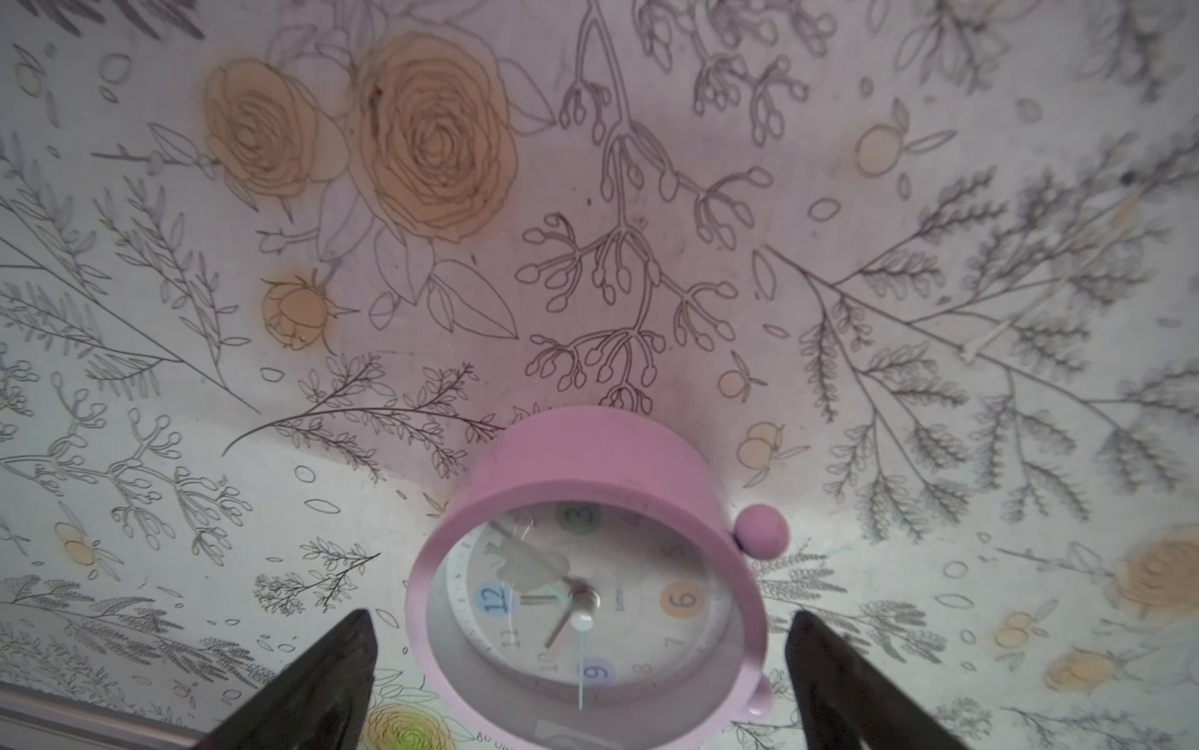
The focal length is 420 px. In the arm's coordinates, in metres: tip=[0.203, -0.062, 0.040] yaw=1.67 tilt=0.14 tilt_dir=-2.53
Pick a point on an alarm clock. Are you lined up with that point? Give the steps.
Alarm clock: pixel (584, 613)
Going straight down, the gripper lands at: (588, 585)
Offset right in the picture ≈ 0.000 m
Offset up in the picture ≈ -0.005 m
Picture right, in the arm's axes = (cos(yaw), sin(yaw)) = (cos(1.67), sin(1.67)) = (-0.099, 0.995)
Picture up, in the arm's axes = (-sin(yaw), cos(yaw)) = (-0.995, -0.099)
Move = offset right × picture right + offset up × picture up = 0.000 × (-0.099, 0.995) + (-0.005) × (-0.995, -0.099) = (0.005, 0.000) m
New position = tip + move = (0.203, -0.062) + (0.005, 0.000) = (0.208, -0.062) m
Length of the move = √(0.005² + 0.000²) = 0.005 m
Lined up (within 0.02 m)? 0.005 < 0.02, so yes
